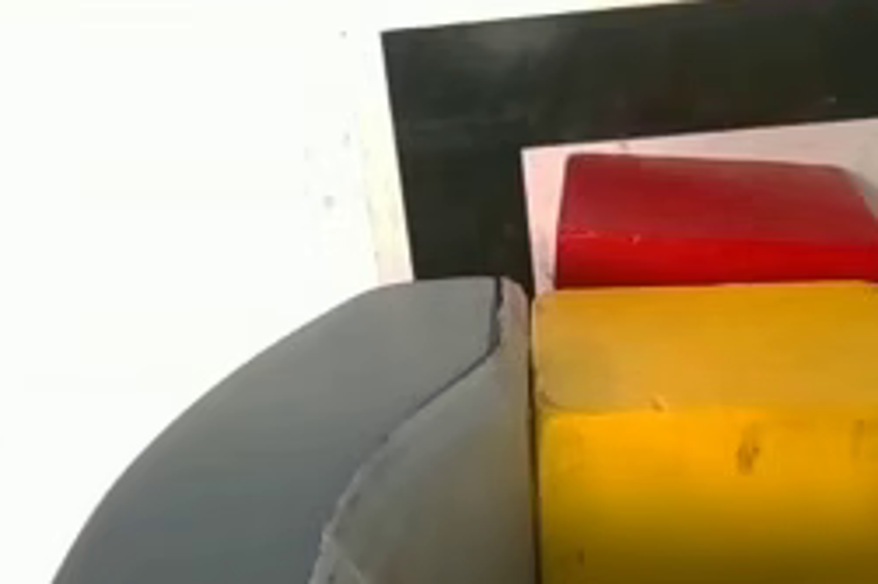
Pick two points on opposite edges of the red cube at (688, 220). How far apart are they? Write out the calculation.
Real size ≈ 3.9 cm
Edges: (557, 220), (876, 220)
Size in pixels = 876 - 557 = 319 px
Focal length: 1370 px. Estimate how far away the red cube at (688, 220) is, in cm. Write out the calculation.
Distance = focal length × real size / size in pixels = 1370 × 3.9 / 319 = 16.7 cm
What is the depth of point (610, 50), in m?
0.190
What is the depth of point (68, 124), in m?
0.200
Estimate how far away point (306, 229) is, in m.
0.204
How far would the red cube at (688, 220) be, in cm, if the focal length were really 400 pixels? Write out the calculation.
Distance = focal length × real size / size in pixels = 400 × 3.9 / 319 = 4.9 cm
